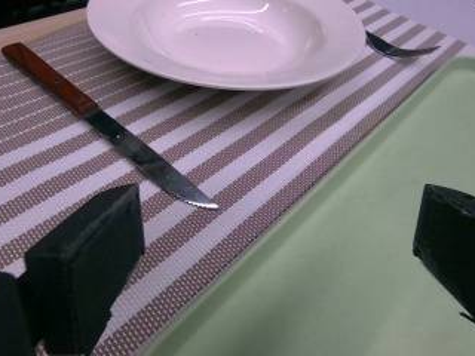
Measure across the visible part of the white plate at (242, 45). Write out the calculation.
Physical size ~ 17.9 cm
Edge pixels: (104, 45), (364, 45)
Size in pixels = 364 - 104 = 260 px
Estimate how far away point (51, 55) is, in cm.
24.7
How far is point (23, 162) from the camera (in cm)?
17.9
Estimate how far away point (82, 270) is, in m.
0.060
